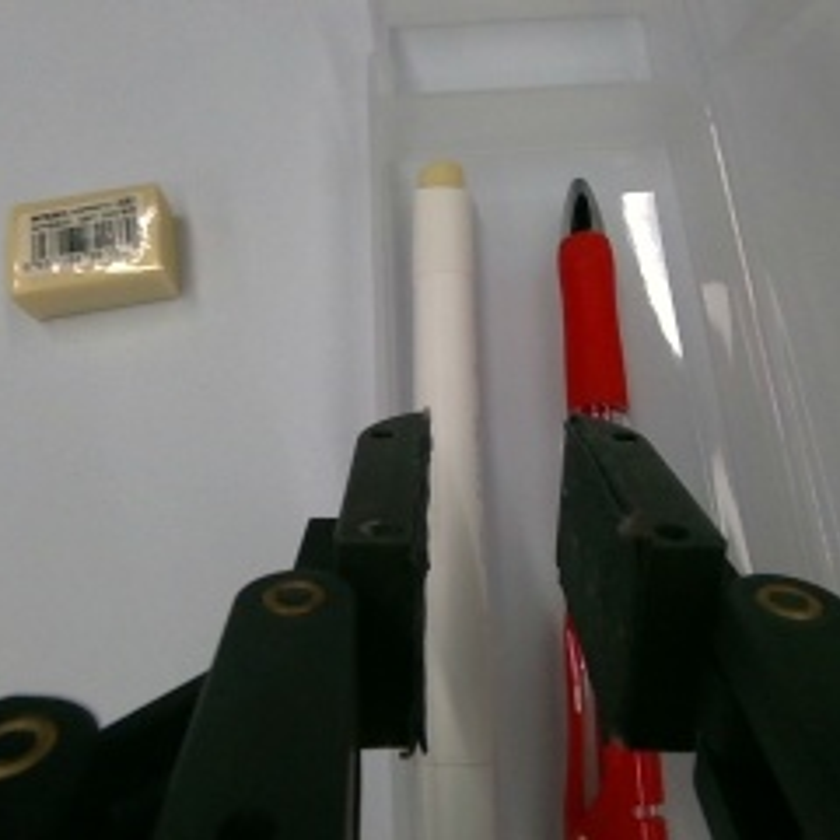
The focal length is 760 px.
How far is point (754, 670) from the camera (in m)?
0.062
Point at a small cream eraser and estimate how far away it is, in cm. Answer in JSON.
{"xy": [92, 250], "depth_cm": 15.8}
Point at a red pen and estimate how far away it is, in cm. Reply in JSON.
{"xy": [617, 799], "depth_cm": 12.1}
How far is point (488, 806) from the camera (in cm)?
12.5
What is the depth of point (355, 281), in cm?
16.8
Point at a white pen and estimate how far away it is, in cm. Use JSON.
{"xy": [460, 782], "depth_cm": 12.7}
